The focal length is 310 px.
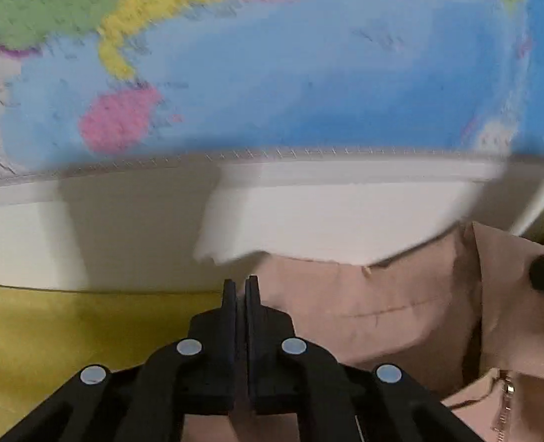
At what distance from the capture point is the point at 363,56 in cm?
9.7

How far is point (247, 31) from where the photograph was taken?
84 mm

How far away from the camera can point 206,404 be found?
64 mm

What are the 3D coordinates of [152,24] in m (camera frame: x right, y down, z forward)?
(-0.035, -0.061, 0.076)

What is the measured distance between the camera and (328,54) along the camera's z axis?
9.5 centimetres

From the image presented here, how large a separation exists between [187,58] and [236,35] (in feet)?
0.059

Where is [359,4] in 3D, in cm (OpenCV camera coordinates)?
(3.1, -6.9, 7.9)

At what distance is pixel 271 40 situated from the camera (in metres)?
0.088

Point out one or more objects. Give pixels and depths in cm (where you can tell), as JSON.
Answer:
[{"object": "pink jacket", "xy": [396, 316]}, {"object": "wall map", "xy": [236, 16], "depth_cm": 7.9}]

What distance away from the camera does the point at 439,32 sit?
0.291 feet

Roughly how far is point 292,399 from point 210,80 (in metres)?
0.100

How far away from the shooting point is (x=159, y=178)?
12.6cm

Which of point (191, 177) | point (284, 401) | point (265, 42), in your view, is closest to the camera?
point (284, 401)

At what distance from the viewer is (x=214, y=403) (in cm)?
6.4

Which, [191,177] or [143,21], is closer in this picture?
[143,21]

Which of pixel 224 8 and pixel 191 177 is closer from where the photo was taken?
pixel 224 8

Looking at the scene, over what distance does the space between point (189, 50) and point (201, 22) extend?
0.035ft

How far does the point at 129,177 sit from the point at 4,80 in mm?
70
